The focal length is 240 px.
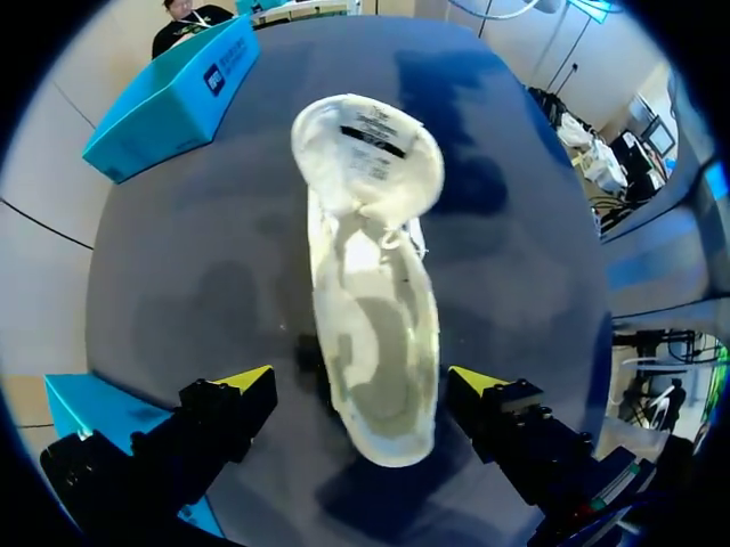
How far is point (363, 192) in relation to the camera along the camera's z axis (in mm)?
149

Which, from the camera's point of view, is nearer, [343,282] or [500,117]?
[343,282]

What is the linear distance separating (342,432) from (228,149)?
0.403m

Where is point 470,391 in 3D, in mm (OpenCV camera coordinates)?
(42, 44, 80)

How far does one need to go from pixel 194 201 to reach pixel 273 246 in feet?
0.520

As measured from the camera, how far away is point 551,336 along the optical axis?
228 millimetres

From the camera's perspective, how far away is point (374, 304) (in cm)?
23.0

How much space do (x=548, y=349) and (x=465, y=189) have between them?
226 millimetres

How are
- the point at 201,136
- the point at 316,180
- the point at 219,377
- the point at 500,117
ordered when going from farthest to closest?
the point at 500,117 > the point at 201,136 > the point at 219,377 > the point at 316,180

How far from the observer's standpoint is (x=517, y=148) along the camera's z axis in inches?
11.19

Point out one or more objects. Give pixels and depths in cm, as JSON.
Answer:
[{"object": "shoe", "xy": [371, 286], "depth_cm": 23.1}]

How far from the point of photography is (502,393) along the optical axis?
0.065 meters

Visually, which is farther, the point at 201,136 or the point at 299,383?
the point at 201,136

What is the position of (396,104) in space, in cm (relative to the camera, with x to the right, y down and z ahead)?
(5.2, -27.0, 29.9)

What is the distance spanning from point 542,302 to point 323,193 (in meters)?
0.277

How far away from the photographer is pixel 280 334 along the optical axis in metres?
0.232

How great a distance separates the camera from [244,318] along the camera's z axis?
235 mm

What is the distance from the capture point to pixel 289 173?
0.271m
